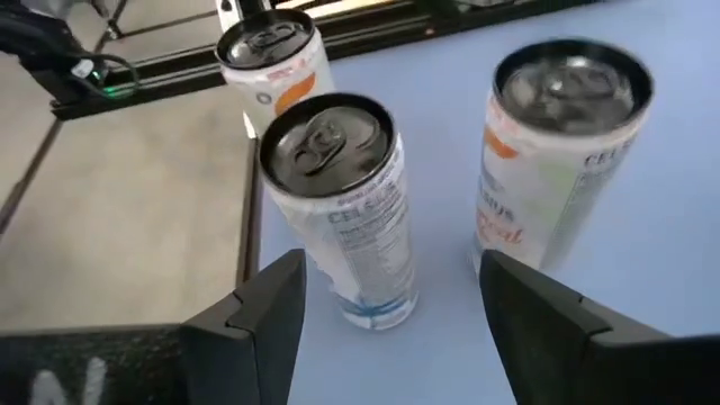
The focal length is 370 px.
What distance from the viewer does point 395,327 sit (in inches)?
9.73

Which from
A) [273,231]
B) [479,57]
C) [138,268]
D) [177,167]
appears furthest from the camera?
[177,167]

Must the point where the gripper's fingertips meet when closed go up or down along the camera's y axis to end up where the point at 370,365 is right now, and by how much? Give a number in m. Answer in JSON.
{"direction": "down", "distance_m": 0.086}

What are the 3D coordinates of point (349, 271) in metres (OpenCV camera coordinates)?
(-0.006, 0.032, 0.172)

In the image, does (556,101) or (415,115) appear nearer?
(556,101)

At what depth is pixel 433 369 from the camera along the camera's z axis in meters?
0.23

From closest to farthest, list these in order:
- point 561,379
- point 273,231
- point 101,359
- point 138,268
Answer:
point 101,359 → point 561,379 → point 273,231 → point 138,268

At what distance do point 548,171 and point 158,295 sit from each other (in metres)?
1.34

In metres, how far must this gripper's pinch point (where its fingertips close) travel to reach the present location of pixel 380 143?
0.05

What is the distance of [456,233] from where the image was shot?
281mm

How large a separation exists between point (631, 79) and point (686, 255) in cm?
17.9

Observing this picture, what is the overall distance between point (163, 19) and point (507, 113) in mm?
2865

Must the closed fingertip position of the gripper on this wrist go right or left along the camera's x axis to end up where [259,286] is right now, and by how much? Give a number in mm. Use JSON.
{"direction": "left", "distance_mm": 32}

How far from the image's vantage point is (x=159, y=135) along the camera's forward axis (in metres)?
1.73

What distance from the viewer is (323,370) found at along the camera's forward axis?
0.24m

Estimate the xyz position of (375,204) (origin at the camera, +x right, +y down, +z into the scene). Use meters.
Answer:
(0.005, 0.000, 0.139)

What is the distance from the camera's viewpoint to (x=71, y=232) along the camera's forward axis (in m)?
1.46

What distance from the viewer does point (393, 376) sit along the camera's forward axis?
23.0 cm

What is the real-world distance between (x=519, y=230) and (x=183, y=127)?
1.84 meters

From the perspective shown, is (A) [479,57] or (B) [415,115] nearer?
(B) [415,115]

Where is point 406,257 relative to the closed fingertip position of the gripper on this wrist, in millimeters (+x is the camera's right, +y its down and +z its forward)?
(13, 9, 82)

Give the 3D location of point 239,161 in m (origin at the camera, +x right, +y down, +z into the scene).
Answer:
(-0.508, -0.178, 1.517)

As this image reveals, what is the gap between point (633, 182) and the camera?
280 mm

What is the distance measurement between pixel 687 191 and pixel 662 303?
0.10 meters

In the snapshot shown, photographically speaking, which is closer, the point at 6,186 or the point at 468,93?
the point at 468,93

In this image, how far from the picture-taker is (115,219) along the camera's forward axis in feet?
4.76

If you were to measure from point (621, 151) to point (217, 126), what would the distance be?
1.75 meters
